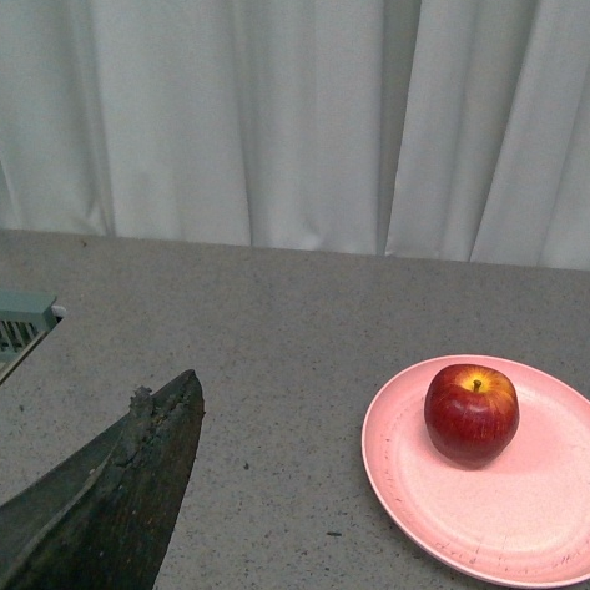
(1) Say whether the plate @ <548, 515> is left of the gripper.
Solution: no
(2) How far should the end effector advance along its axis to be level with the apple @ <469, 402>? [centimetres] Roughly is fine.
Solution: 22 cm.
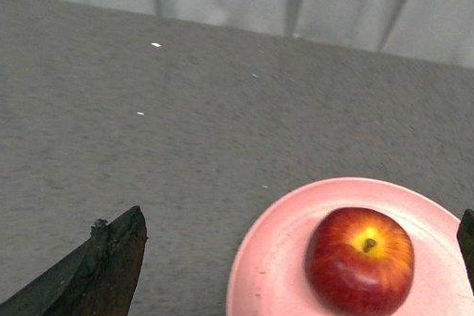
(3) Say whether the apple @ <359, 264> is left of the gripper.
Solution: no
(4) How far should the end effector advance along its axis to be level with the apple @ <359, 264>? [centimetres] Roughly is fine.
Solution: 10 cm.
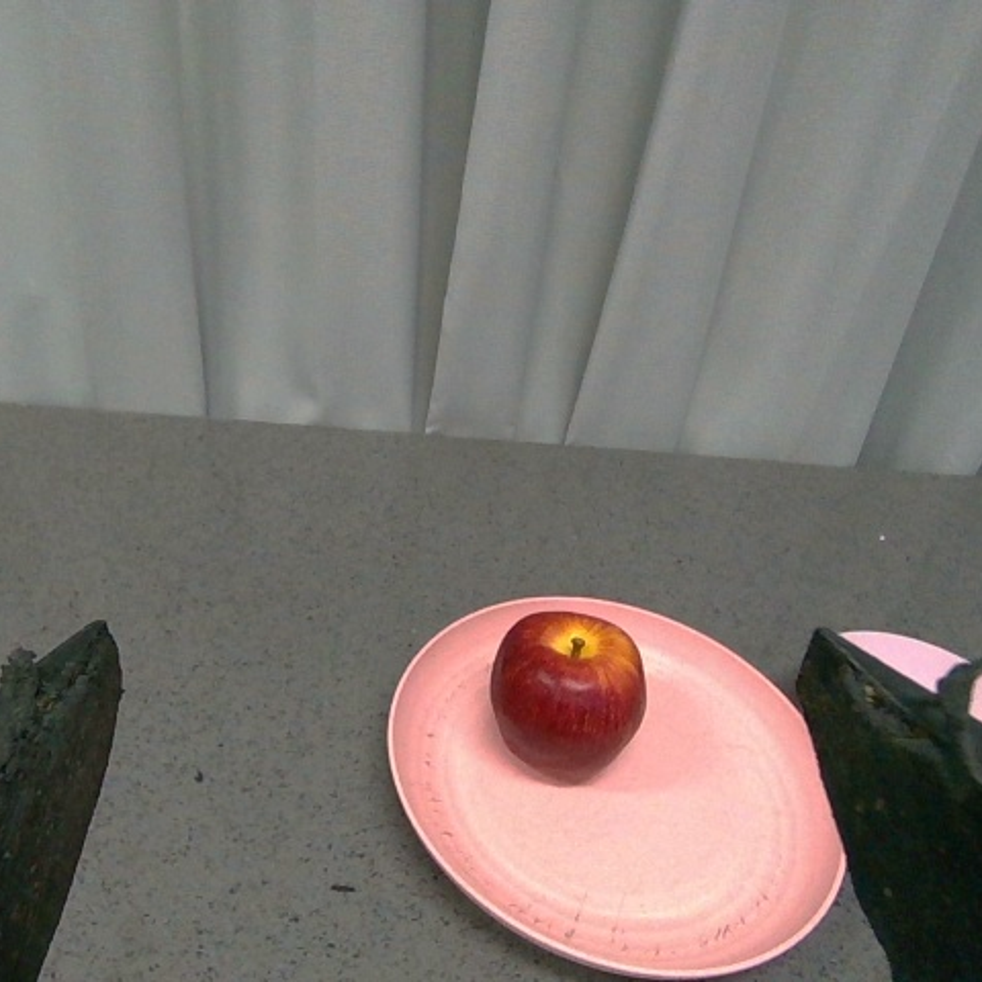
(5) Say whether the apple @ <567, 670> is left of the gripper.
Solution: no
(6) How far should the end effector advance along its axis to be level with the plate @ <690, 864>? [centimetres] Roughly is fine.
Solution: 17 cm.
